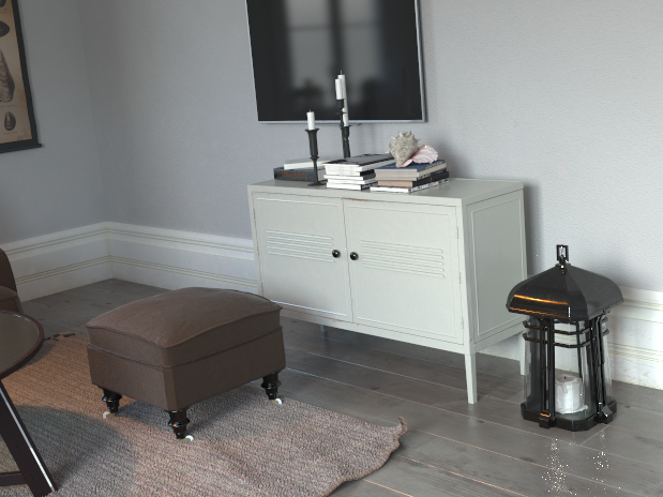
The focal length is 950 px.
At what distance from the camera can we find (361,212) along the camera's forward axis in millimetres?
3633

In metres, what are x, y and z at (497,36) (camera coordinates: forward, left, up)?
(3.65, -0.64, 0.81)

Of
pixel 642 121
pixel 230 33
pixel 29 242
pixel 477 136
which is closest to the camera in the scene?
pixel 642 121

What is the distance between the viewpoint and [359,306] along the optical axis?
375cm

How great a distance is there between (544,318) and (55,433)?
1810mm

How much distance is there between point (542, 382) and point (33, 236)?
3500mm

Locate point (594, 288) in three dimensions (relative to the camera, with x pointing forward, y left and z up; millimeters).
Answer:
(3098, -858, -131)

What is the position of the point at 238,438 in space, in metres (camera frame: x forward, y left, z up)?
(3.28, 0.32, -0.66)

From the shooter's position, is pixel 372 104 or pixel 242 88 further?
pixel 242 88

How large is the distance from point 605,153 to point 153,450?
1914 millimetres

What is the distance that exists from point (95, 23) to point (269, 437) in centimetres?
326

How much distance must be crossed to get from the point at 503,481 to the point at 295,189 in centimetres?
154

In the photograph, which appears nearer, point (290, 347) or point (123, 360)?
point (123, 360)

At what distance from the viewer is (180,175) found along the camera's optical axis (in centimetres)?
530

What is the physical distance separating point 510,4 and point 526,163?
0.60 metres

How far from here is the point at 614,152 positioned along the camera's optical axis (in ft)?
11.2

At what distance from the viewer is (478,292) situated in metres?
3.40

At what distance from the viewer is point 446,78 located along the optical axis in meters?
3.86

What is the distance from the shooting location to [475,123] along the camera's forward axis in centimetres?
381

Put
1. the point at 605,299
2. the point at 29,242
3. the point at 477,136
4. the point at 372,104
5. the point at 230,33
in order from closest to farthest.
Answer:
1. the point at 605,299
2. the point at 477,136
3. the point at 372,104
4. the point at 230,33
5. the point at 29,242

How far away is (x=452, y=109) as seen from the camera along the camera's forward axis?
152 inches

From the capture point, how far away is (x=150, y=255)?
18.4ft

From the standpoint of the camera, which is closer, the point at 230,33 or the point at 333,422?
the point at 333,422
